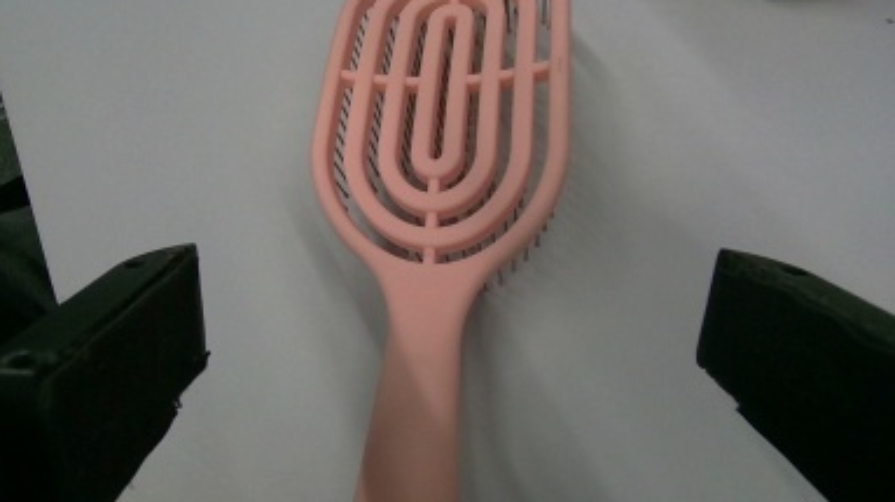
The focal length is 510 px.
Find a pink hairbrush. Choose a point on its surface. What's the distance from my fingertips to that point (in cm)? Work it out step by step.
Where the fingertips would meet: at (438, 251), depth ≈ 11.2 cm
Pink hairbrush: at (442, 131), depth ≈ 14.9 cm
Ahead = object depth - fingertip depth = 14.9 - 11.2 = 3.7 cm
Right of the fingertips ≈ 0.4 cm
Down from the fingertips ≈ -3.3 cm
Straight-line distance = √(ahead² + right² + down²) = √(3.7² + 0.4² + (-3.3)²) = 5.0 cm
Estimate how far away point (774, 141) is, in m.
0.166
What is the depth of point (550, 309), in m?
0.155
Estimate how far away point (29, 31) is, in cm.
22.3
